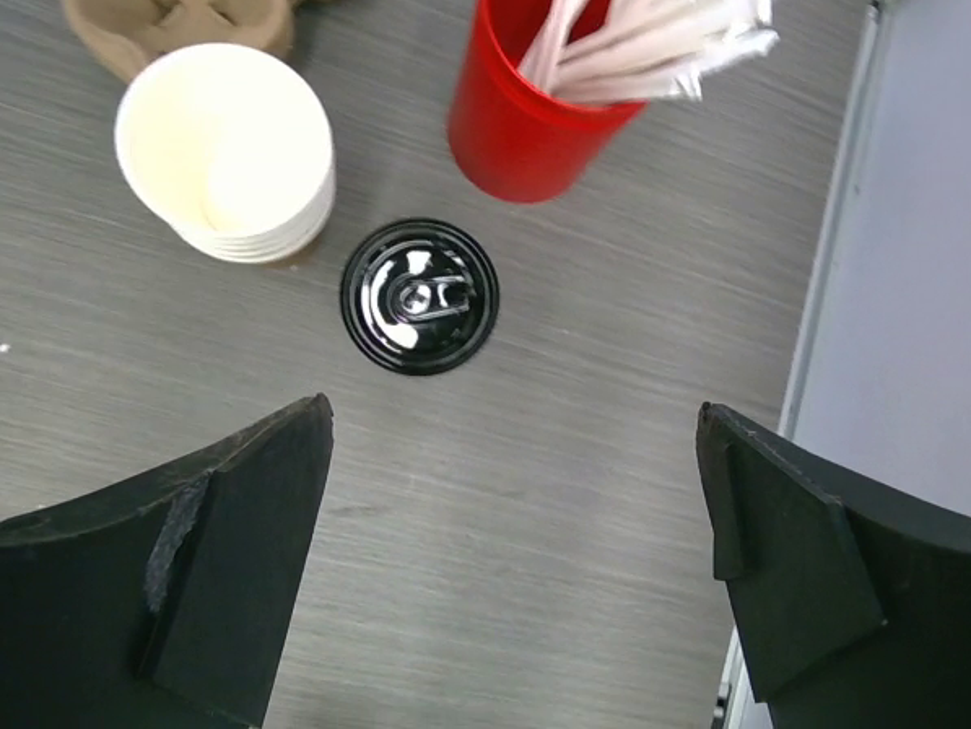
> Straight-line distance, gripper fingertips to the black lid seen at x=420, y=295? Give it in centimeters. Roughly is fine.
23 cm
